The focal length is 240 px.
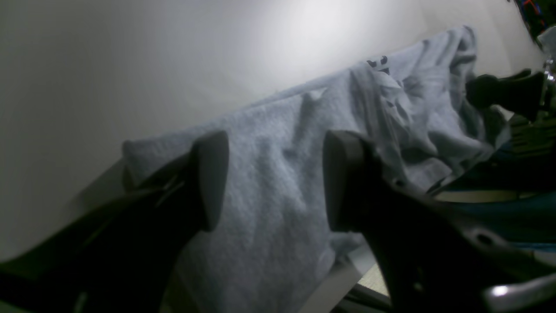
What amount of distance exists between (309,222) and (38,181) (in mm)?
170

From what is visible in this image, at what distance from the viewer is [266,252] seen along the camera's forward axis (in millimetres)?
165

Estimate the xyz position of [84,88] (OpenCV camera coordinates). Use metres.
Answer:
(-0.130, -0.046, 0.153)

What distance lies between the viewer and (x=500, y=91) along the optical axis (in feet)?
1.016

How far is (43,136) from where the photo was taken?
14.0 cm

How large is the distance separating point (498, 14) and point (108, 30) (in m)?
0.691

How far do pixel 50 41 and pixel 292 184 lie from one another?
18.5 cm

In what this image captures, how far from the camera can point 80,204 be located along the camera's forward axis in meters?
0.143

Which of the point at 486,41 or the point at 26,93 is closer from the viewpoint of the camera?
the point at 26,93

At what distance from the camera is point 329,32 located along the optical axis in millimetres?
258

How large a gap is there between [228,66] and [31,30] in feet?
0.412

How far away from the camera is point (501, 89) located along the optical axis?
1.014ft

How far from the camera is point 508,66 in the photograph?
1.517ft

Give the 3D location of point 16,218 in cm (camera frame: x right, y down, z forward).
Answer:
(-15.0, 3.3, 12.9)

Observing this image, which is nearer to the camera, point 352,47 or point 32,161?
point 32,161

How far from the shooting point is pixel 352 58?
0.877 ft

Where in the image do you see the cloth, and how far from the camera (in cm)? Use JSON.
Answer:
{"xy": [270, 235], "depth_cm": 16.8}

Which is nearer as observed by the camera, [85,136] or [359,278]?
[85,136]
